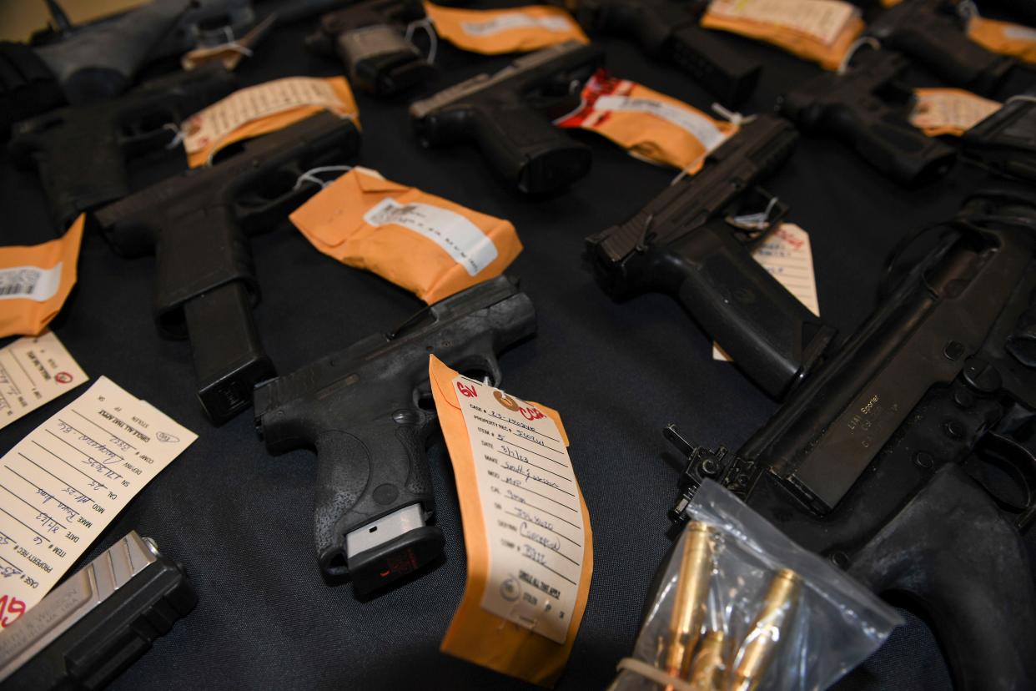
1. For this image, determine the depth of the orange evidence tag at x=407, y=234. (in centimetres) Round it.
About 45 centimeters.
2. Range to the black pistol at x=385, y=429 (centimetres)? Round it.
About 36 centimeters.
3. Next, the distance between the pistol grip at x=374, y=501 and the point at x=25, y=307. (in centimetres) Round it.
About 27 centimeters.
4. Depth of the pistol grip at x=374, y=501 from the viewer (centimetres)? Round it.
About 33 centimeters.
5. Next, the distance between the orange evidence tag at x=407, y=234 and the black pistol at x=385, y=429. (in centimetres) Round it.
About 14 centimeters.
6. Would the point at x=25, y=307 be farther from the viewpoint than the white paper tag at x=525, y=509? True or false?
True.
7. how far away is the handwritten evidence tag at x=787, y=267 from the camera in this shot
(in centimetres) Round it.
About 48 centimeters.
8. What depth would a depth sensor at the camera report for the point at x=230, y=451 (centimetres)? Round it.
About 41 centimeters.
